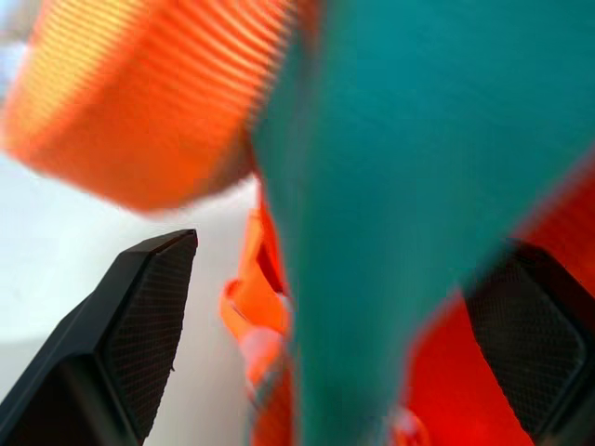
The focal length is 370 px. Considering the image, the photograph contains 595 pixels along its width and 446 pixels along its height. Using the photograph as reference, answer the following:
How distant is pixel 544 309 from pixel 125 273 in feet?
0.261

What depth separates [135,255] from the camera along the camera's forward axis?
0.250ft

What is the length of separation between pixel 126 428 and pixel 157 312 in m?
0.021

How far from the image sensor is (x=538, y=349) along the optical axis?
0.070 meters

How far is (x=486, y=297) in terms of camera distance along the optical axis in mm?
84

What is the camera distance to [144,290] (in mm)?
69

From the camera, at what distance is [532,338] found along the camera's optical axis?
2.82 inches

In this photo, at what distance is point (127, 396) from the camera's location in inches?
2.48

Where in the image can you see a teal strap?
[400, 187]

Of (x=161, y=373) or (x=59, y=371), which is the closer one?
(x=59, y=371)

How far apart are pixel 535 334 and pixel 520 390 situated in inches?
0.53

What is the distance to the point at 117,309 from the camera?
62 mm

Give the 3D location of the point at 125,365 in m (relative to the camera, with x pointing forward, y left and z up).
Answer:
(0.062, 0.029, -0.025)

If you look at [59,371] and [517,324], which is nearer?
[59,371]

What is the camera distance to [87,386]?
5.8 centimetres

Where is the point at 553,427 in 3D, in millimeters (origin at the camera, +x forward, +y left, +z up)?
(66, -48, -37)
